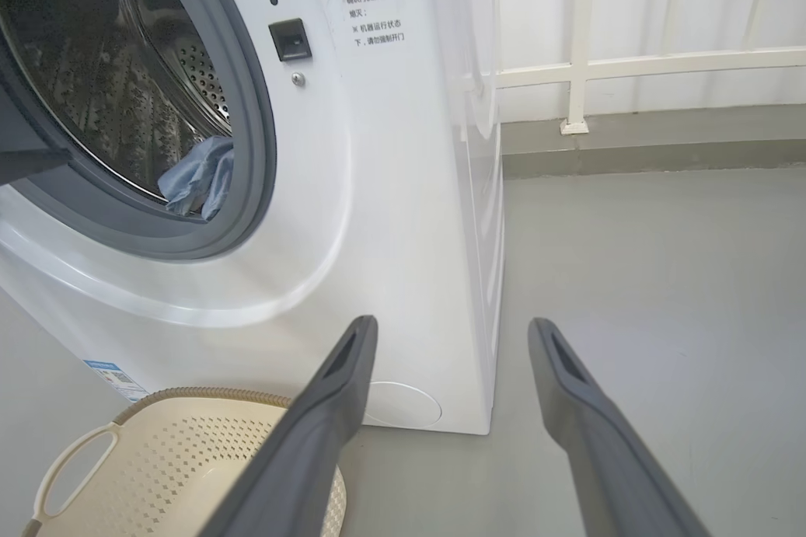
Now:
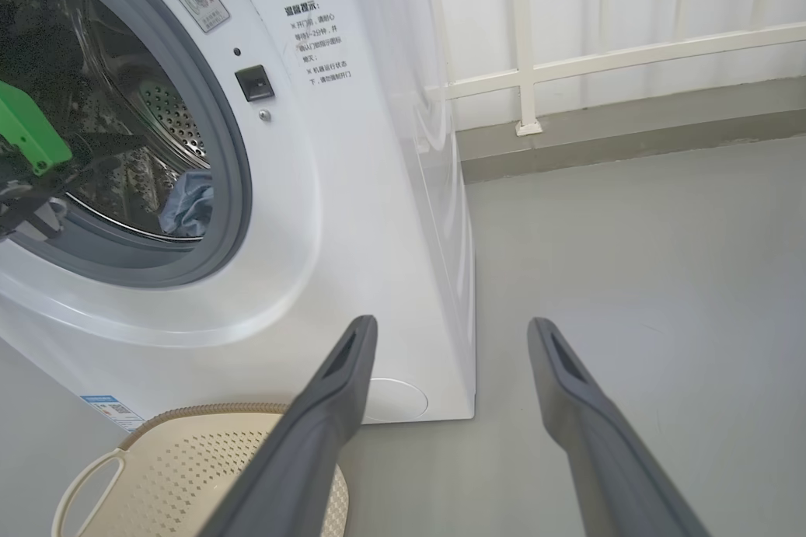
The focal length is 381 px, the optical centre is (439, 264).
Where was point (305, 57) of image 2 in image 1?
[353, 12]
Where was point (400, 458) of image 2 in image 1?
[405, 467]
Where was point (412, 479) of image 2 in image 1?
[415, 492]
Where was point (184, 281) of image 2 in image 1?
[196, 255]
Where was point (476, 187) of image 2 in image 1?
[513, 184]
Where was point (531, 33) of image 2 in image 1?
[588, 26]
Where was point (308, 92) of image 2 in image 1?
[352, 54]
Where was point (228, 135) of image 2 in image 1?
[255, 99]
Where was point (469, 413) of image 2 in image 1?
[484, 429]
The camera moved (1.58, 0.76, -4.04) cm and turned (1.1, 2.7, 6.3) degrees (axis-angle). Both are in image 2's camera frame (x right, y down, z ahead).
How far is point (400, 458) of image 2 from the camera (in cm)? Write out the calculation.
Same point in image 1: (405, 467)
Lens distortion: small
Corrected for the turn = (405, 467) rotated by (-1.1, -2.7, -6.3) degrees = (410, 481)
Shift in y = 481 - 458 = 23 px
Pixels from centre = 481 - 264 = 217 px
Depth = (focal length · move down - pixels from centre · move ahead) / shift = (381 · 0.76 - 217 · (-4.04)) / 23 = (289.56 - (-876.68)) / 23 = 1166.24 / 23 = 50.7 cm
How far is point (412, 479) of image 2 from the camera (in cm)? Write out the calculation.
Same point in image 1: (415, 492)
Lens distortion: small
Corrected for the turn = (415, 492) rotated by (-1.1, -2.7, -6.3) degrees = (423, 505)
Shift in y = 505 - 479 = 26 px
Pixels from centre = 505 - 264 = 241 px
Depth = (focal length · move down - pixels from centre · move ahead) / shift = (381 · 0.76 - 241 · (-4.04)) / 26 = (289.56 - (-973.64)) / 26 = 1263.2 / 26 = 48.6 cm
